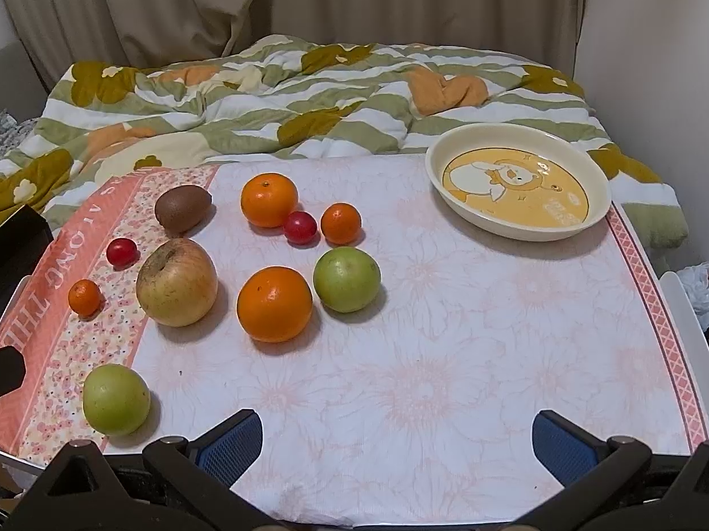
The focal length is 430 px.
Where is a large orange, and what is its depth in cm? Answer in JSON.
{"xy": [275, 298], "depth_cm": 29.8}
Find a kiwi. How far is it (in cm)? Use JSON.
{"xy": [181, 208], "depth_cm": 38.7}
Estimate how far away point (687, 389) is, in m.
0.276
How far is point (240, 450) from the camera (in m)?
0.115
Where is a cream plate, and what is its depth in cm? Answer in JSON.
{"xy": [519, 182], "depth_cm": 44.3}
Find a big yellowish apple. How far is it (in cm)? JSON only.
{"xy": [177, 280], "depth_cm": 29.4}
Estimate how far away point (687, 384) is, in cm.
27.8
